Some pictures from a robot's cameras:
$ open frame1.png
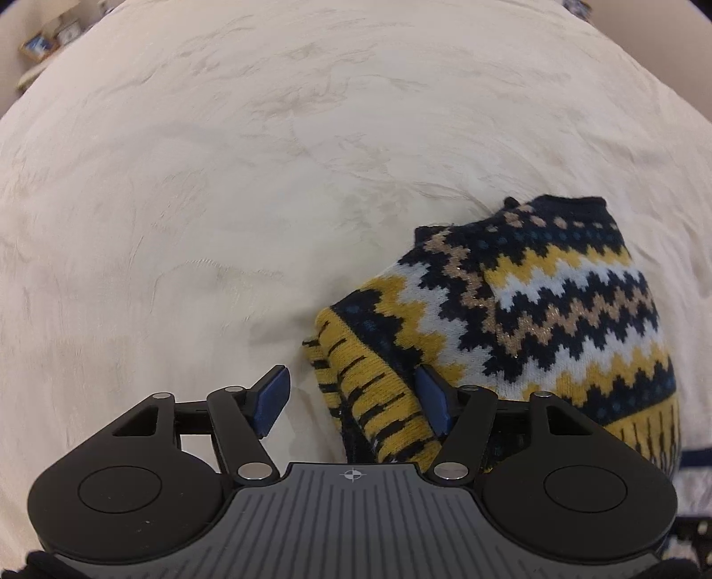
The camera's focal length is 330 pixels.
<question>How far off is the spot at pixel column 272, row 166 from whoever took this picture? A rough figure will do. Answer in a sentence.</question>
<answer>From where the picture was taken, the spot at pixel column 272, row 166 is about 22 cm away.</answer>
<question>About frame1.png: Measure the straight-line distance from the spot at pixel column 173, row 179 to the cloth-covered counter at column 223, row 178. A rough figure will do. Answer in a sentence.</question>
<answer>The distance from the spot at pixel column 173, row 179 to the cloth-covered counter at column 223, row 178 is 4 cm.</answer>
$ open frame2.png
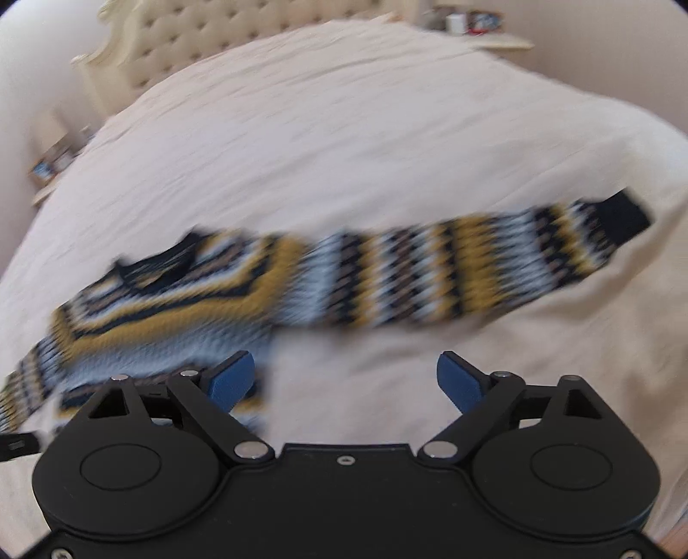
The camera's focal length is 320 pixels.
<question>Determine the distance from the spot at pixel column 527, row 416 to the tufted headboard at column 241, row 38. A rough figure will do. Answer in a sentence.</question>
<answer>Measured point to point, the spot at pixel column 527, row 416 and the tufted headboard at column 241, row 38 are 165 cm apart.</answer>
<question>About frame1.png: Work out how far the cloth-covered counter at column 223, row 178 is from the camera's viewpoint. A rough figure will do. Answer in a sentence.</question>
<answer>Seen from the camera, the cloth-covered counter at column 223, row 178 lies at a depth of 21 cm.</answer>
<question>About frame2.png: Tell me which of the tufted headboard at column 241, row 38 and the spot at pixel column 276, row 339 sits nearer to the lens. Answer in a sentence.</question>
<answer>Measured from the camera, the closer of the tufted headboard at column 241, row 38 and the spot at pixel column 276, row 339 is the spot at pixel column 276, row 339.</answer>
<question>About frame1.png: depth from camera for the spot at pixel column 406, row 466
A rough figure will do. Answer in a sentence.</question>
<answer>Relative to the camera, the spot at pixel column 406, row 466 sits at a depth of 6 cm.</answer>
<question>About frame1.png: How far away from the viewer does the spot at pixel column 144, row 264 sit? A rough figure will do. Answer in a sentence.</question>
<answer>The camera sees the spot at pixel column 144, row 264 at a depth of 18 cm.</answer>
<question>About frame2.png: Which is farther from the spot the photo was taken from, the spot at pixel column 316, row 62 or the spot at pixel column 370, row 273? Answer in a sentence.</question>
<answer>When the spot at pixel column 316, row 62 and the spot at pixel column 370, row 273 are compared by camera distance, the farther is the spot at pixel column 316, row 62.</answer>
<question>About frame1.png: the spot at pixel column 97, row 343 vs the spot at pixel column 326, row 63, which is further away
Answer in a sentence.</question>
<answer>Between the spot at pixel column 97, row 343 and the spot at pixel column 326, row 63, the more distant from the lens is the spot at pixel column 326, row 63.</answer>
